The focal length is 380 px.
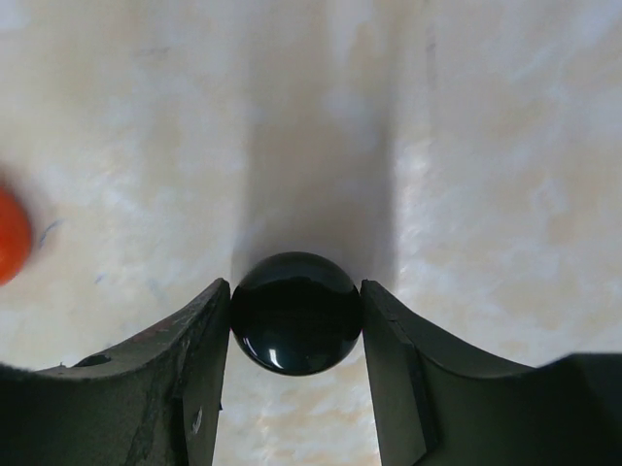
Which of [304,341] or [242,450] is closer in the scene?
[304,341]

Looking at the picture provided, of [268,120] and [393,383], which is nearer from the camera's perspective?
[393,383]

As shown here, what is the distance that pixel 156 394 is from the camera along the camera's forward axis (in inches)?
2.72

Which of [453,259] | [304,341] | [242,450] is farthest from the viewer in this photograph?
[242,450]

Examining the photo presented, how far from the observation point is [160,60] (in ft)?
0.43

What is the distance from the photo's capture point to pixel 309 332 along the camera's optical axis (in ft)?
0.43

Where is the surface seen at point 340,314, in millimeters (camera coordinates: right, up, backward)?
(10, -27, -130)

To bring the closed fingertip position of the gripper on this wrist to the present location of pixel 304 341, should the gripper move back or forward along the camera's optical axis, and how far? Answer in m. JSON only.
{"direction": "back", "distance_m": 0.018}

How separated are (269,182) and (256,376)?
0.09 m

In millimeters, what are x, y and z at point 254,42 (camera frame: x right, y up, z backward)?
(-19, 66, -129)

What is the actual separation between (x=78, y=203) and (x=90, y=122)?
0.109 ft

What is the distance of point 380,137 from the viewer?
0.450 ft

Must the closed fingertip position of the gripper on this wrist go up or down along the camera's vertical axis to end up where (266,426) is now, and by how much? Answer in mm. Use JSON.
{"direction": "down", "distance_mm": 74}

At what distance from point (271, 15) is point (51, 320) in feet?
0.53

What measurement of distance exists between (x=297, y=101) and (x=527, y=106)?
0.08 m

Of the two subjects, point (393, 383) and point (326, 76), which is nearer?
point (393, 383)

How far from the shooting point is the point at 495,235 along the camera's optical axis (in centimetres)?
14.8

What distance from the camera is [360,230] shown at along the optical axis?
0.491ft

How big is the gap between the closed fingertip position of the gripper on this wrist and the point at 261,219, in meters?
0.03

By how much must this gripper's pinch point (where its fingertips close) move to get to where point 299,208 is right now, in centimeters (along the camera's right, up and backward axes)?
(-0.1, 3.1, 0.1)

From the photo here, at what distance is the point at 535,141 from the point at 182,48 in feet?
0.42

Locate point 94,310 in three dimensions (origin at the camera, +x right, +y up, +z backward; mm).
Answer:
(-96, -33, -168)

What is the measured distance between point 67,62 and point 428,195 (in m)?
0.14

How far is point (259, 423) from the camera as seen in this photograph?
0.19m

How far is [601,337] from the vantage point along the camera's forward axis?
16.1 cm

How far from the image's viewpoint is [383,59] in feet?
0.42

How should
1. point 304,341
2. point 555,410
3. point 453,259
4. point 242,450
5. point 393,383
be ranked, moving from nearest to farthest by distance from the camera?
point 555,410 → point 393,383 → point 304,341 → point 453,259 → point 242,450
